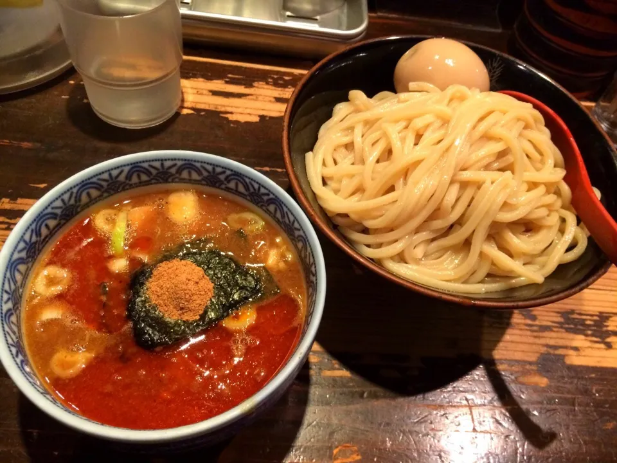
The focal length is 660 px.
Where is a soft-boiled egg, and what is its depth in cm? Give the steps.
Location: (441, 66)
Edge pixels: (396, 64), (486, 68)
Apparent size = √((486 − 396)² + (68 − 64)²) = 90 px
True size ≈ 5.5 cm
Depth = focal length × true size / apparent size = 660 × 5.5 / 90 = 40.3 cm
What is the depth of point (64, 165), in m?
0.402
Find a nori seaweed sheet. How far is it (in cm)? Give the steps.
Location: (218, 307)
Edge pixels: (130, 319), (263, 267)
Apparent size = √((263 − 130)² + (319 − 267)²) = 143 px
True size ≈ 6.6 cm
Depth = focal length × true size / apparent size = 660 × 6.6 / 143 = 30.5 cm
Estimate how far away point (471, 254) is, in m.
0.355
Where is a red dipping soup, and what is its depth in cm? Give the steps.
Location: (103, 326)
Edge pixels: (26, 341), (302, 280)
Apparent size = √((302 − 26)² + (341 − 280)²) = 283 px
True size ≈ 12.6 cm
Depth = focal length × true size / apparent size = 660 × 12.6 / 283 = 29.4 cm
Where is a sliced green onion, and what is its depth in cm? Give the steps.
Location: (119, 234)
Edge pixels: (116, 254), (123, 211)
Apparent size = √((123 − 116)² + (254 − 211)²) = 44 px
True size ≈ 2.1 cm
Depth = focal length × true size / apparent size = 660 × 2.1 / 44 = 31.5 cm
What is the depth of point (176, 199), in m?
0.327
